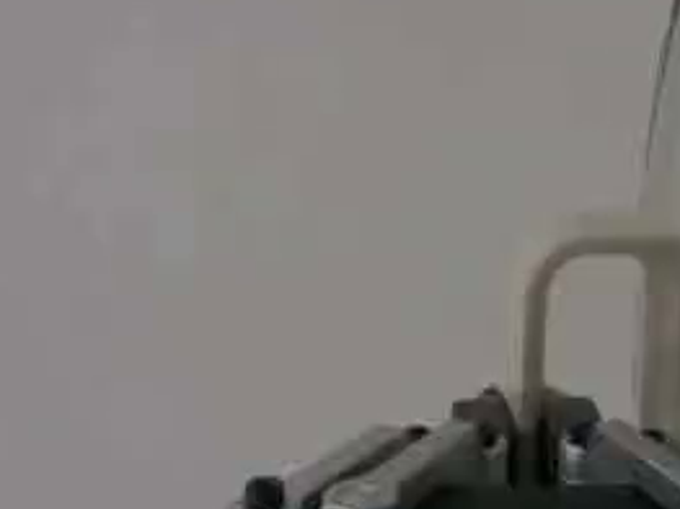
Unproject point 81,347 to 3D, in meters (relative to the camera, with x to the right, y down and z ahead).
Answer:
(-0.186, 0.067, 0.674)

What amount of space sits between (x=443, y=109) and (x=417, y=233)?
90 mm

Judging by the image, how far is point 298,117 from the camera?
596 millimetres

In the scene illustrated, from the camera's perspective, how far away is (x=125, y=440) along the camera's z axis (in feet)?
2.280

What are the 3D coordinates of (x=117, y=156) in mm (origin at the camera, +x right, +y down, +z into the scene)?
(-152, -70, 625)

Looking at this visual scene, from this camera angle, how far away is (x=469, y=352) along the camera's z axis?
61.8 centimetres

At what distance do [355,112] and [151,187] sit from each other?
15.6 centimetres

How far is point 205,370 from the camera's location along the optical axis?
0.668m

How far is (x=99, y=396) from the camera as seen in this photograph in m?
0.684

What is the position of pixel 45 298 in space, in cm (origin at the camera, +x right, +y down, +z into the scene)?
(-21.1, 3.0, 66.7)

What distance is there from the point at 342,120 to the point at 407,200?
0.233 feet

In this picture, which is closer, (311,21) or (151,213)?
(311,21)

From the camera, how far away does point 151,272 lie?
2.125 ft

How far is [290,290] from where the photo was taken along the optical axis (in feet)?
2.084

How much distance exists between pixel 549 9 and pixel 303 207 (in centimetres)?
21.9

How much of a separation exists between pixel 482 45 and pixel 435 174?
0.094 metres

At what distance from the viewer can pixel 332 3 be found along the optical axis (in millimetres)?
568

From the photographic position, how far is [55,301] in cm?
66.6

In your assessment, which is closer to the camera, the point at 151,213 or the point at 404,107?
the point at 404,107

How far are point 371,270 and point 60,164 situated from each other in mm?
230
